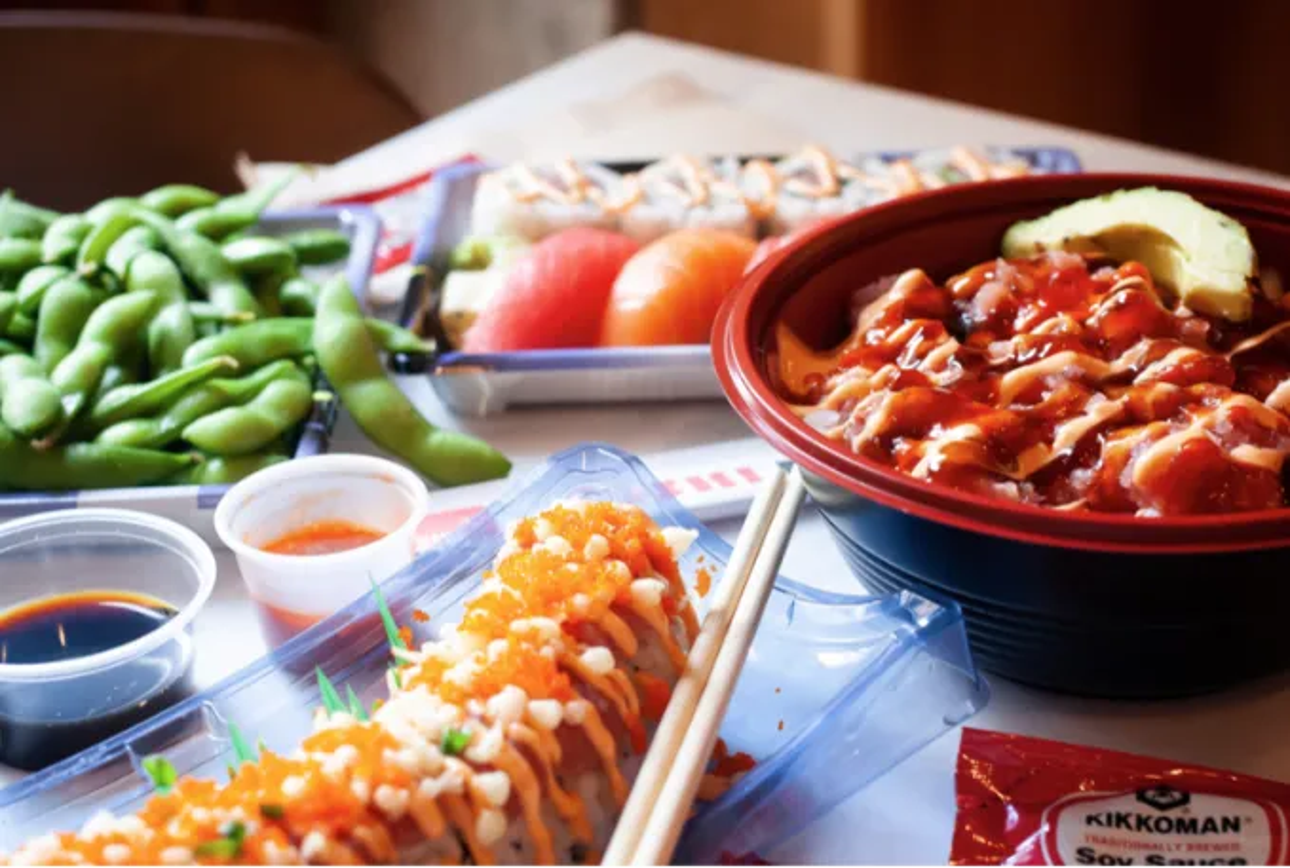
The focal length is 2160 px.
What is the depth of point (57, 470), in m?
0.61
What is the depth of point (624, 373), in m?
0.65
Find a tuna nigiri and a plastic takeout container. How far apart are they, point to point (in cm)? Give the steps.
Tuna nigiri: pixel (553, 293), depth ≈ 67.6 cm
Plastic takeout container: pixel (576, 365), depth ≈ 64.8 cm
Offset across the image ≈ 2.5 cm
Depth offset = 67.6 - 64.8 = 2.8 cm
Distance = √(offset across the image² + depth offset²) = √(2.5² + 2.8²) = 3.8 cm
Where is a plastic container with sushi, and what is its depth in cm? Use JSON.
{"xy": [627, 266], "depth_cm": 69.0}
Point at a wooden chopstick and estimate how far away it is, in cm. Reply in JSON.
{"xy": [694, 677], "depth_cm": 48.7}
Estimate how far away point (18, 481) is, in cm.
60.9
